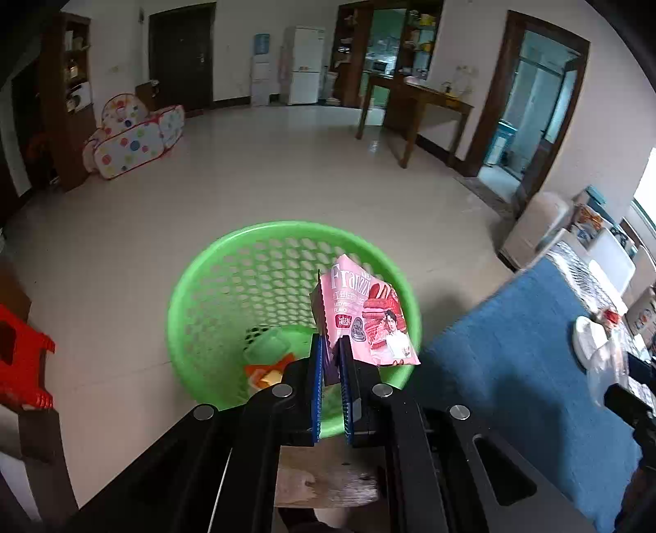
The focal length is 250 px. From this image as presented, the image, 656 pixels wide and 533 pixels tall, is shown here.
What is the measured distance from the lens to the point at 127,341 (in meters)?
0.77

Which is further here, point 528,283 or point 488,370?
point 528,283

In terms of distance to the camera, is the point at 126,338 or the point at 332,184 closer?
the point at 126,338

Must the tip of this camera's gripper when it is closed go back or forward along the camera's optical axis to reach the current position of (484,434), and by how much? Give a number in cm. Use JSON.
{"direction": "back", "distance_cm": 8.0}

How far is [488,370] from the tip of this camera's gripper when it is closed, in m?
0.17

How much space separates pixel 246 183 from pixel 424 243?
1222 mm

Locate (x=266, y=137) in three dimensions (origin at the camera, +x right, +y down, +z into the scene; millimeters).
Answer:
(-612, -1425, 2204)

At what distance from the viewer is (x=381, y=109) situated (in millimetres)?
3534

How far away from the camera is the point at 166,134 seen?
5.888ft

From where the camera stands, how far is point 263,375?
0.38 meters

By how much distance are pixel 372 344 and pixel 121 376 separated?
104.1 cm

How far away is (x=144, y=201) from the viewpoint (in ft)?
4.48

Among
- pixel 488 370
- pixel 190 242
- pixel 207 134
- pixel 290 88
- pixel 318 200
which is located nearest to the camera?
pixel 488 370

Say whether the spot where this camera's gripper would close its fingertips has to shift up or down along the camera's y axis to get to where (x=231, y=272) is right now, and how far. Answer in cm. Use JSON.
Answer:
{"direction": "up", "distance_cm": 4.4}

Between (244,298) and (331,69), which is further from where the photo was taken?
(331,69)

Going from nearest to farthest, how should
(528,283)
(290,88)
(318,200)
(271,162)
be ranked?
(528,283) < (318,200) < (271,162) < (290,88)

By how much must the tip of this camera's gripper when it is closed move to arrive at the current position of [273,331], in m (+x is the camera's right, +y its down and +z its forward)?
(-0.102, 0.063, 0.333)

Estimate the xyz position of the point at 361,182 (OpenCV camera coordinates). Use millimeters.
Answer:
(245, -714, 1754)

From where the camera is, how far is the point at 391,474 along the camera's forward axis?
0.154 ft

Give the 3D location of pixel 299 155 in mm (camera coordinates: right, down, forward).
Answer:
(-243, -1058, 1962)

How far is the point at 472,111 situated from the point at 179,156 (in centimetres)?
286.9

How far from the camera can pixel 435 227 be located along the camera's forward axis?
1.51 metres

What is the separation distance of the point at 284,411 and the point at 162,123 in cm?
268.7

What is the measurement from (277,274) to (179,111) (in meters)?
2.84

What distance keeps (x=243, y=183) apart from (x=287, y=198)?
36.4 centimetres

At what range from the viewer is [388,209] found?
1558 mm

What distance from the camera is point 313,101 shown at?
340.2 cm
